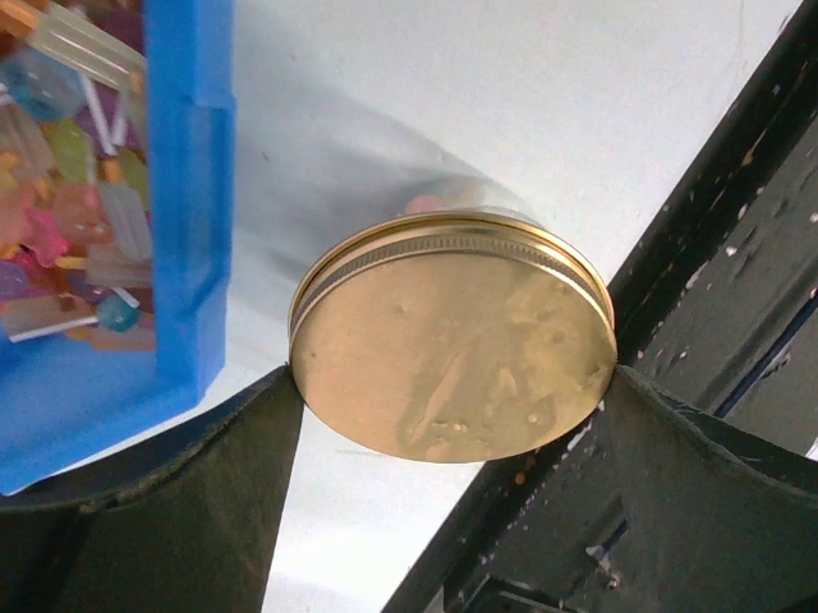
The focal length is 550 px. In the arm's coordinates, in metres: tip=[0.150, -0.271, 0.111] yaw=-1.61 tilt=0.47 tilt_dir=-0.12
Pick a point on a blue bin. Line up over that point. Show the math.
Blue bin: at (30, 402)
Going straight down, the gripper lands at: (456, 373)
Offset right in the image: about -0.139 m
Offset up in the image: about -0.023 m
Image right, in the arm's axes = (cos(yaw), sin(yaw)) = (cos(-1.61), sin(-1.61)) = (-0.039, -0.999)
Image up, in the arm's axes = (-sin(yaw), cos(yaw)) = (0.999, -0.039)
Move = offset right * image right + offset up * image up = -0.139 * (-0.039, -0.999) + (-0.023) * (0.999, -0.039) = (-0.018, 0.140) m
Goal = tip + move = (0.150, -0.271) + (-0.018, 0.140) = (0.132, -0.131) m
Distance to move = sqrt((-0.018)^2 + 0.140^2) = 0.141 m
Lined up already (within 0.02 m)? 0.141 >= 0.02, so no
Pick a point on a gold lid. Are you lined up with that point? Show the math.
Gold lid: at (451, 335)
Going straight down, the gripper lands at: (456, 373)
Offset right in the image: about -0.001 m
Offset up in the image: about 0.020 m
Image right, in the arm's axes = (cos(yaw), sin(yaw)) = (cos(-1.61), sin(-1.61)) = (-0.039, -0.999)
Image up, in the arm's axes = (-sin(yaw), cos(yaw)) = (0.999, -0.039)
Move = offset right * image right + offset up * image up = -0.001 * (-0.039, -0.999) + 0.020 * (0.999, -0.039) = (0.020, 0.000) m
Goal = tip + move = (0.150, -0.271) + (0.020, 0.000) = (0.170, -0.271) m
Distance to move = sqrt(0.020^2 + 0.000^2) = 0.02000 m
Lined up (within 0.02 m)? 0.02000 >= 0.02, so no
